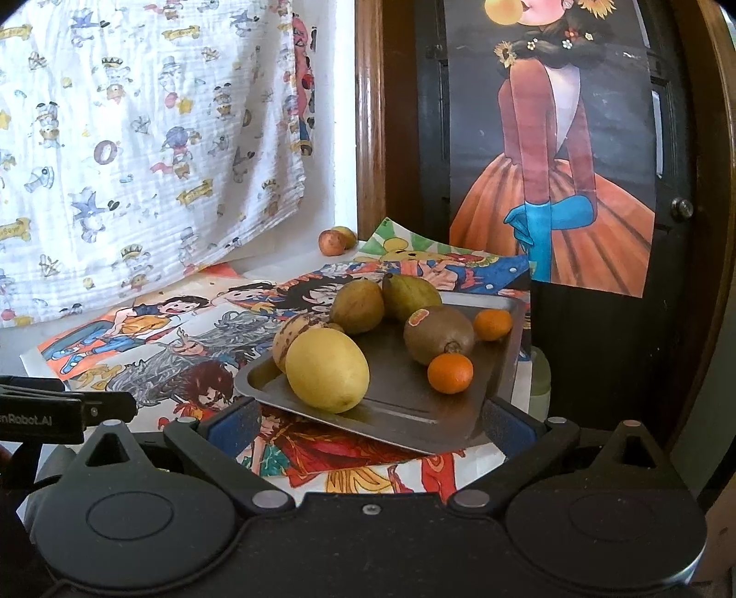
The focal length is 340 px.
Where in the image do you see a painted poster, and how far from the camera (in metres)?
(566,152), 0.725 metres

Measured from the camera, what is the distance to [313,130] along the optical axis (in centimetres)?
71.9

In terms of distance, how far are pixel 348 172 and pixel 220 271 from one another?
1.376 feet

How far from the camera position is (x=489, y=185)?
860 mm

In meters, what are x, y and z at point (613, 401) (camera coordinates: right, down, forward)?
(0.766, 0.268, 0.873)

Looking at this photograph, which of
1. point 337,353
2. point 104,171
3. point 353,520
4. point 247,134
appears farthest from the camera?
point 247,134

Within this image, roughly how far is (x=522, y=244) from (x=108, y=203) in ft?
3.063

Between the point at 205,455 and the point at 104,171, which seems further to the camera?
the point at 104,171

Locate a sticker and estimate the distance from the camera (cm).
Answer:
(418, 317), 28.2 cm

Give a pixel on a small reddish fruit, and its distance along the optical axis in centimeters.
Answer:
(332,242), 74.2 centimeters

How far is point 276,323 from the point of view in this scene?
1.280 ft

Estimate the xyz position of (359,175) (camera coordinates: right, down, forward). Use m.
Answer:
(-0.030, -0.345, 0.789)

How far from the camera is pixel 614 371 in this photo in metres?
0.846

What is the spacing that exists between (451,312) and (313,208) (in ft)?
1.958

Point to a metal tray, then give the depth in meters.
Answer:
(414, 405), 0.238 meters

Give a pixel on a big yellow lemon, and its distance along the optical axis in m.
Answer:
[328, 369], 0.213 m

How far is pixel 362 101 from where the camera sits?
0.713 metres

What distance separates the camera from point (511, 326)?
315 mm

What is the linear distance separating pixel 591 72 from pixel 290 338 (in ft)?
3.252

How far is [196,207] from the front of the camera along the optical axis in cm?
47.3

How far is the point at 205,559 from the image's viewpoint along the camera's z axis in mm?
37

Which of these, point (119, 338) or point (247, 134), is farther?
point (247, 134)
